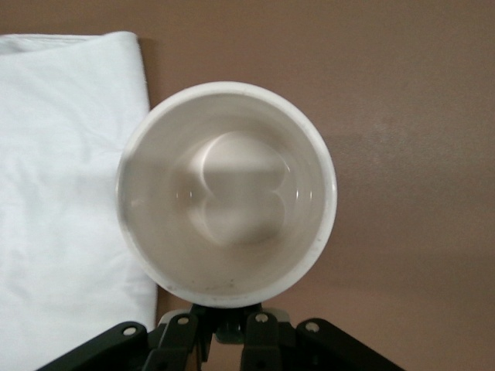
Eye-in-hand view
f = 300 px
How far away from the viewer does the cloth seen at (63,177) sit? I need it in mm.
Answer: 265 millimetres
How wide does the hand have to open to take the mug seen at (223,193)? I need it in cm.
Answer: 9.2 centimetres
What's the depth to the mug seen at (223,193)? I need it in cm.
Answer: 19.8 centimetres
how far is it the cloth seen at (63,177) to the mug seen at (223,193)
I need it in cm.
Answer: 16.4 centimetres
